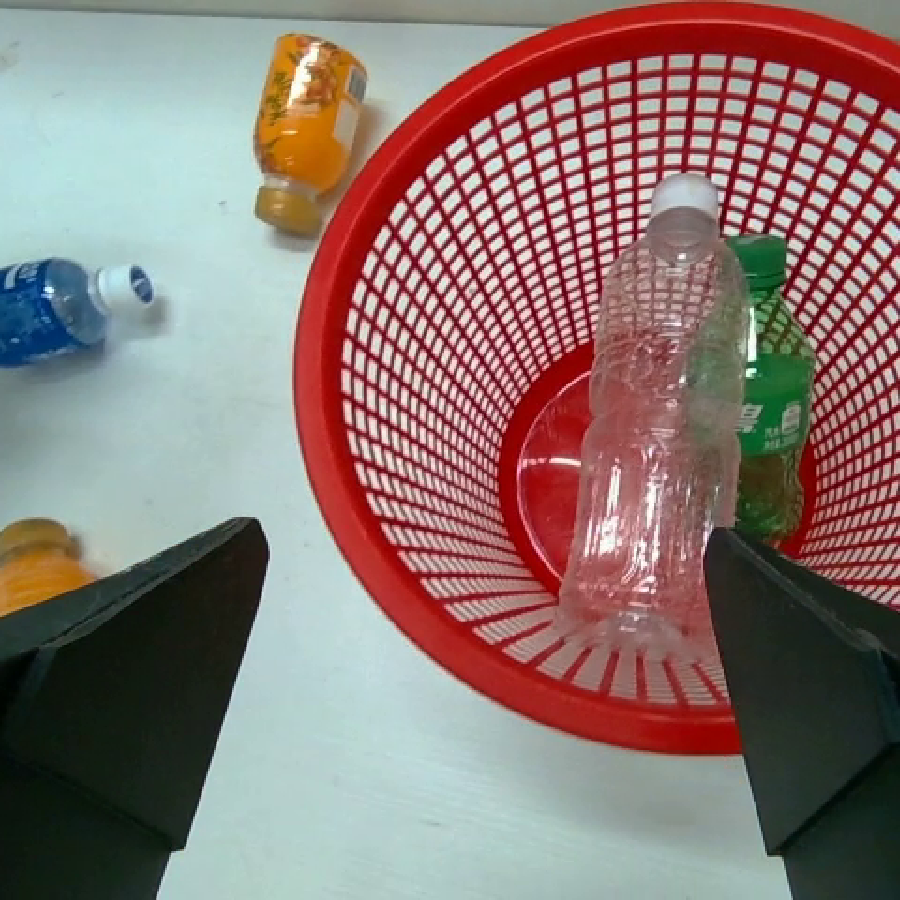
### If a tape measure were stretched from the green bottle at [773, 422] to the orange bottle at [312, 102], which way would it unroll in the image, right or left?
left

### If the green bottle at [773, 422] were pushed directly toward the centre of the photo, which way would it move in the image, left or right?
left

